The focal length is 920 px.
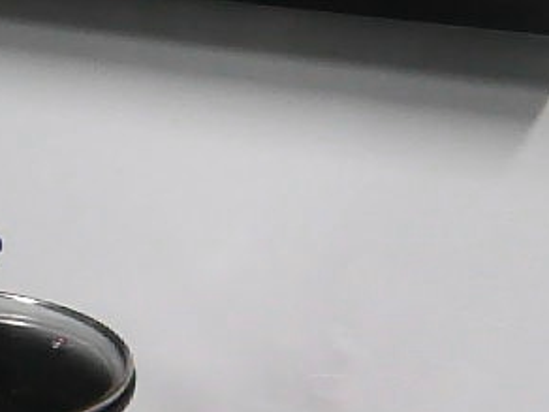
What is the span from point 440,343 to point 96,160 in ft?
0.852

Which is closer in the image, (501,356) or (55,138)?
(501,356)

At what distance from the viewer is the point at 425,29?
1.823 feet

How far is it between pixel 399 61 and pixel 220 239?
164 millimetres

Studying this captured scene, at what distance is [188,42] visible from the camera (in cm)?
59.9

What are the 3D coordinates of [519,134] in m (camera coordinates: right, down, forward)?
(0.145, -0.042, 0.548)

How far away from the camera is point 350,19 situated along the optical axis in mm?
568

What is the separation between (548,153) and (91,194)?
0.986ft

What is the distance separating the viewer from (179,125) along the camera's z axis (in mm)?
608

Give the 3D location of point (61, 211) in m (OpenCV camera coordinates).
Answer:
(-0.149, 0.004, 0.641)

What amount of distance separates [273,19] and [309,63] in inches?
1.39

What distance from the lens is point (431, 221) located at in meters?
0.570

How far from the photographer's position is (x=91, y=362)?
0.374m

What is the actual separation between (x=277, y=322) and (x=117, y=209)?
134 millimetres

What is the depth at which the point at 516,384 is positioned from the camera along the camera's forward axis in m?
0.570

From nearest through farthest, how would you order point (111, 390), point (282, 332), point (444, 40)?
1. point (111, 390)
2. point (444, 40)
3. point (282, 332)

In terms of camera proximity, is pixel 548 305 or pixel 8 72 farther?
pixel 8 72

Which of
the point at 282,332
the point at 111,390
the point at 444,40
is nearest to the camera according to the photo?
the point at 111,390

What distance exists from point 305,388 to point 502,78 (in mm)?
236

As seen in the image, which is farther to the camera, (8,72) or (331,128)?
(8,72)

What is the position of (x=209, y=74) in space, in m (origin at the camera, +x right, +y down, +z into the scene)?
(-0.042, -0.085, 0.597)

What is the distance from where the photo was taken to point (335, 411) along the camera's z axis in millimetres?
606

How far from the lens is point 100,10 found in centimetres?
61.3
